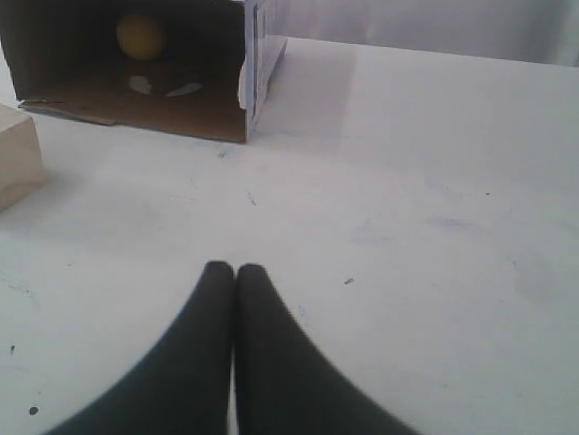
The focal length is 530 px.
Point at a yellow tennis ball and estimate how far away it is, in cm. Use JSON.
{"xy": [140, 32], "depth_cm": 61.0}
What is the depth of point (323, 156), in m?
0.474
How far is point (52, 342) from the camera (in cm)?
30.4
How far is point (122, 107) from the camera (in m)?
0.535
